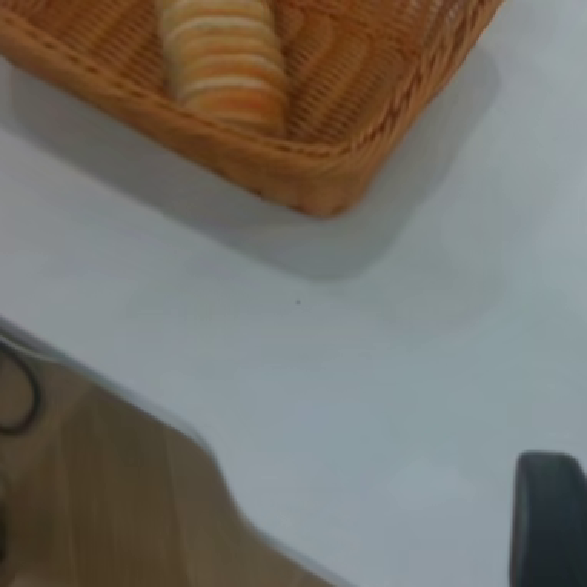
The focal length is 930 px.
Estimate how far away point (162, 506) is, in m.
1.326
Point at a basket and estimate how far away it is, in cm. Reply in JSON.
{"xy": [377, 142], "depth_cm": 41.9}
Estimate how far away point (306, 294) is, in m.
0.488
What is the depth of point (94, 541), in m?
1.301
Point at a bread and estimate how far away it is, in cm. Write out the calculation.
Location: (225, 42)
Opposite edges: (165, 56), (275, 33)
Span in pixels = √((275 − 165)² + (56 − 33)²) = 112 px
True span ≈ 6.1 cm
Depth = focal length × true span / span in pixels = 930 × 6.1 / 112 = 50.7 cm
